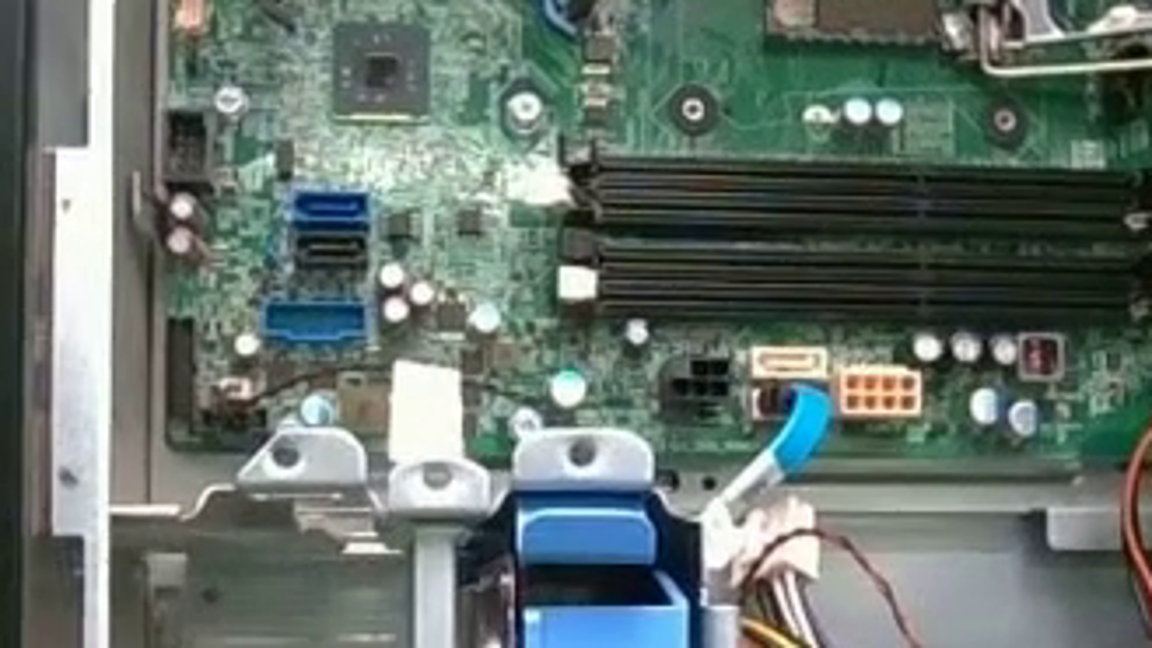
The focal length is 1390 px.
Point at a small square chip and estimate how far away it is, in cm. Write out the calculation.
Position in the image: (376, 54)
Opposite edges: (381, 22), (381, 117)
Apparent span = 117 - 22 = 95 px
Physical span ≈ 2.2 cm
Depth = focal length * physical span / apparent span = 1390 * 2.2 / 95 = 32.2 cm
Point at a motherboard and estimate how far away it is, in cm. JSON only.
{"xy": [579, 96], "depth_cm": 31.9}
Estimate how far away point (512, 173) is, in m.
0.316
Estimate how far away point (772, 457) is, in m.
0.267
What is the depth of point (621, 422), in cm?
31.6
